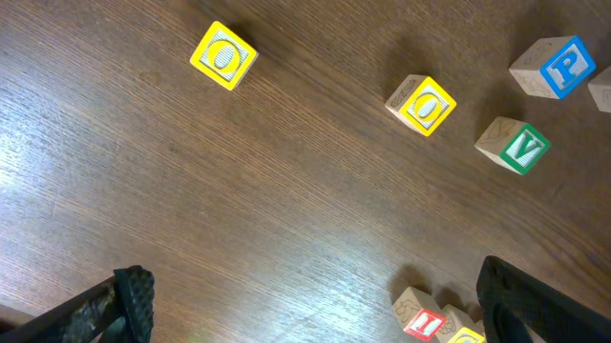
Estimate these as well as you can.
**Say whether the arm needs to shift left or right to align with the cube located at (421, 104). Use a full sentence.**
To line up with the cube located at (421, 104), the gripper must shift right.

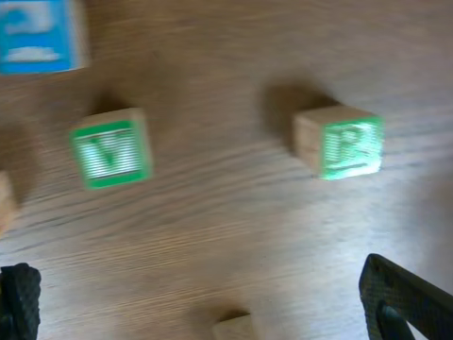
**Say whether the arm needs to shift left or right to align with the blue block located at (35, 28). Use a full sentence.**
To line up with the blue block located at (35, 28), the gripper must shift left.

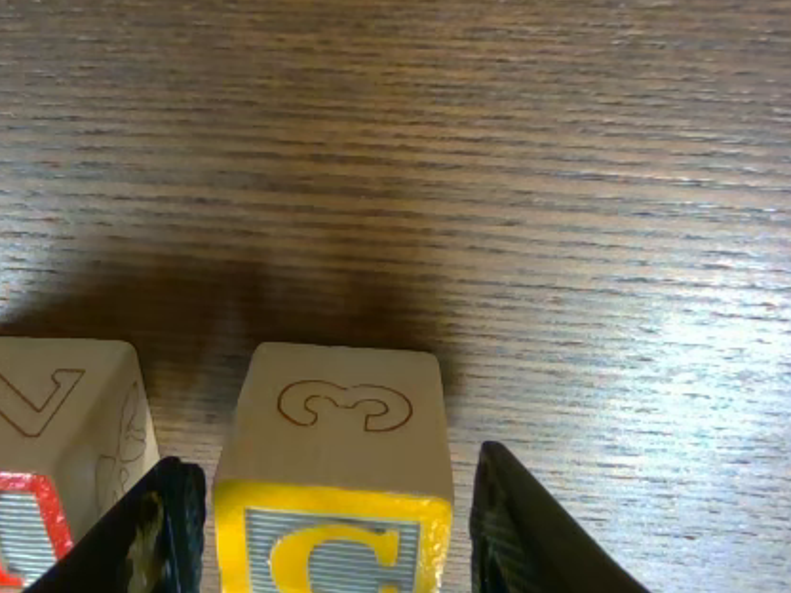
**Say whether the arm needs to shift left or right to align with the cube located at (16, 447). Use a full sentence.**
To line up with the cube located at (16, 447), the gripper must shift left.

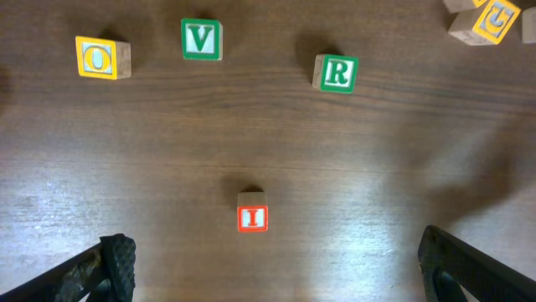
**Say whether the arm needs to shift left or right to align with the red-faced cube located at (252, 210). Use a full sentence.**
To line up with the red-faced cube located at (252, 210), the gripper must shift left.

